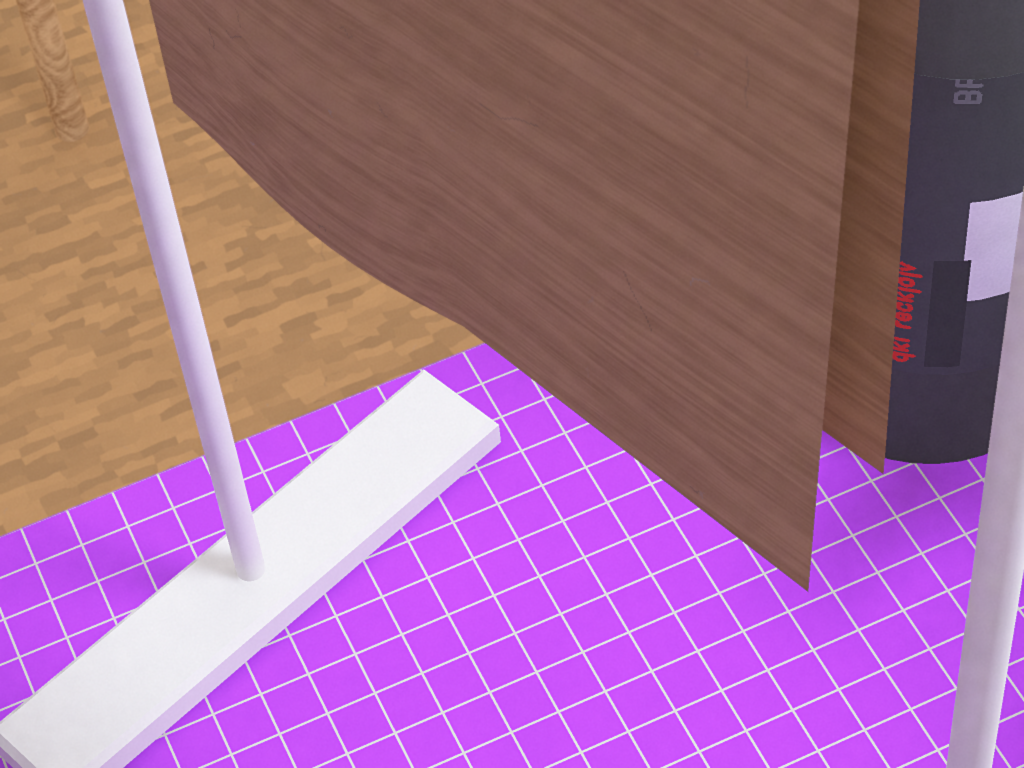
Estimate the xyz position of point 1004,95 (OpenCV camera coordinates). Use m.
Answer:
(0.115, -0.067, 0.597)

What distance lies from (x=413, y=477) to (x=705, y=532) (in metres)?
0.081

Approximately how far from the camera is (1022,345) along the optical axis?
1.173ft

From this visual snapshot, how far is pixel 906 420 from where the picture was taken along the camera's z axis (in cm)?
69.6

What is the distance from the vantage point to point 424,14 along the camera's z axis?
16.20 inches

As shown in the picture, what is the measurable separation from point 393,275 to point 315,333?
1464 millimetres

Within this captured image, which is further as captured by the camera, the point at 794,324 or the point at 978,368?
the point at 978,368

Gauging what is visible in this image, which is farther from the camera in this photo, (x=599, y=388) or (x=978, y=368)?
(x=978, y=368)

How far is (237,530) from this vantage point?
0.667 meters

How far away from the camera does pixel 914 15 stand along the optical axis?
13.63 inches

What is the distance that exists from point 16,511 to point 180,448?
12.6 cm

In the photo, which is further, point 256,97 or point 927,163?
point 927,163

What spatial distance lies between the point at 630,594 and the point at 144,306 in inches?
51.81

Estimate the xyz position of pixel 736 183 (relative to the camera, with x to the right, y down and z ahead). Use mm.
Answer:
(33, -29, 375)

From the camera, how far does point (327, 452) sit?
711 millimetres

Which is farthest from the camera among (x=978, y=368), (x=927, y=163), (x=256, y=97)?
(x=978, y=368)

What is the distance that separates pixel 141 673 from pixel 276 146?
0.758ft

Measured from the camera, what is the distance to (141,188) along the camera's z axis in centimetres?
56.4

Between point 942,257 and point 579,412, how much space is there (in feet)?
0.691

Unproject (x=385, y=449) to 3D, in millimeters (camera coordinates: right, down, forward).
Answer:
(-35, 18, 710)

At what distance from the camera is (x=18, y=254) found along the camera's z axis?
200.4cm

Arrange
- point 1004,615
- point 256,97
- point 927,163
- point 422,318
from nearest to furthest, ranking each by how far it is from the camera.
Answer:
point 1004,615
point 256,97
point 927,163
point 422,318

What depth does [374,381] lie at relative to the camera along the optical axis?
1902mm
